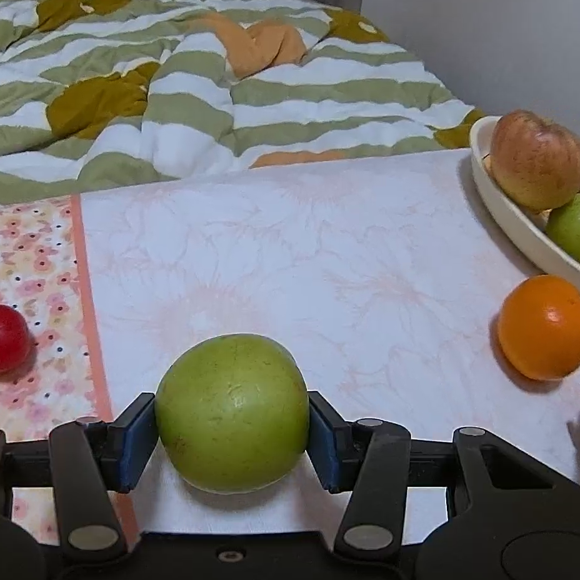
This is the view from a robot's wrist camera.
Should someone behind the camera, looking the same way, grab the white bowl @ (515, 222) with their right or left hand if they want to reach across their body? left
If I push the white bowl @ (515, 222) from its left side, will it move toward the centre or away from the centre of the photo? away from the centre
